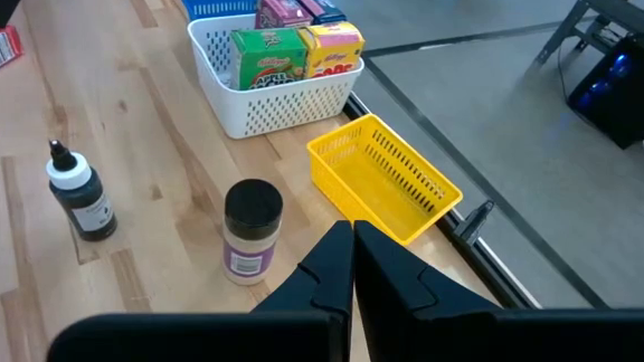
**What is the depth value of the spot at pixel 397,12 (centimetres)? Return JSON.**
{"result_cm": 257}

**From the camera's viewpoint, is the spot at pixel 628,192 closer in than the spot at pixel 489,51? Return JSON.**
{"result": true}

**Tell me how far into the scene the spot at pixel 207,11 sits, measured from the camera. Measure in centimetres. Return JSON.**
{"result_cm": 53}

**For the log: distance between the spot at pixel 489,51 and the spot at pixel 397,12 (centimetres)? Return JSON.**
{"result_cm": 69}

